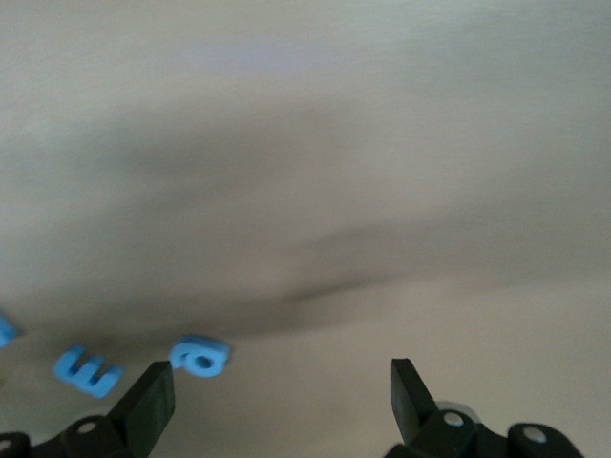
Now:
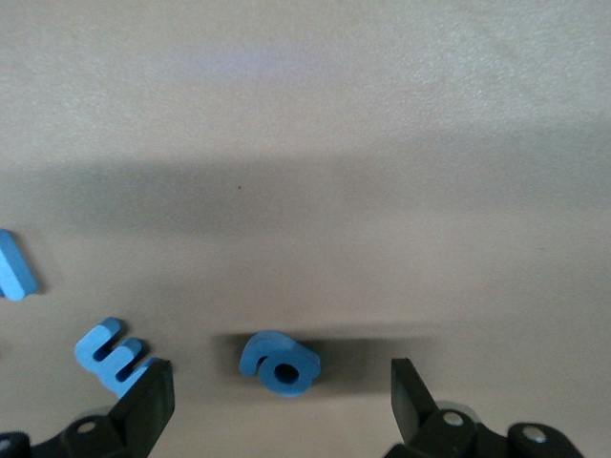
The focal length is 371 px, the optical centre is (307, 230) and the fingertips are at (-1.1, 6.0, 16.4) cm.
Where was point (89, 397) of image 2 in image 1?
[73, 402]
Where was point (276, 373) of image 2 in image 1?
[197, 362]
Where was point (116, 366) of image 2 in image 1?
[86, 377]
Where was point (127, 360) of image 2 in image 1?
[93, 371]
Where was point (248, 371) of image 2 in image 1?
[178, 364]
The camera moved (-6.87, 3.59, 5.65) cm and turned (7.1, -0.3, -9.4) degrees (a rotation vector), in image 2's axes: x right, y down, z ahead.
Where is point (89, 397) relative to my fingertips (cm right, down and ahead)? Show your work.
In image 1: (73, 402)
Lens distortion: small
Without the rotation = (73, 402) rotated by (-7.1, 0.3, 9.4) degrees = (31, 416)
Shift in x = 31 - 89 = -58 px
Pixels from centre = 31 - 307 = -276 px
Depth = (focal length * move right - pixels from centre * move ahead) / shift = (371 * (-6.87) - (-276) * 5.65) / (-58) = (-2548.77 - (-1559.4)) / (-58) = -989.37 / (-58) = 17.1 cm
Right of the camera ≈ -10.2 cm
Down from the camera ≈ 7.8 cm
Offset = (right, down, depth) - fingertips = (-10.2, 7.8, 17.1) - (-1.1, 6.0, 16.4) = (-9.1, 1.8, 0.7) cm
Would the fingertips close on that exact spot? no
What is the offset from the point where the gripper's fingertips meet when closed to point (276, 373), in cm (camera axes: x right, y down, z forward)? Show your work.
In image 1: (197, 362)
Lens distortion: small
Without the rotation = (197, 362) rotated by (-7.1, 0.3, 9.4) degrees = (169, 395)
Shift in x = 169 - 276 = -107 px
Pixels from centre = 169 - 307 = -138 px
Depth = (focal length * move right - pixels from centre * move ahead) / shift = (371 * (-6.87) - (-138) * 5.65) / (-107) = (-2548.77 - (-779.7)) / (-107) = -1769.07 / (-107) = 16.5 cm
Right of the camera = (x - centre x) * depth / focal length = (276 - 307) * 16.5 / 371 = -1.4 cm
Down from the camera = (y - centre y) * depth / focal length = (373 - 230) * 16.5 / 371 = 6.4 cm
Offset = (right, down, depth) - fingertips = (-1.4, 6.4, 16.5) - (-1.1, 6.0, 16.4) = (-0.3, 0.4, 0.1) cm
Would the fingertips close on that exact spot? yes
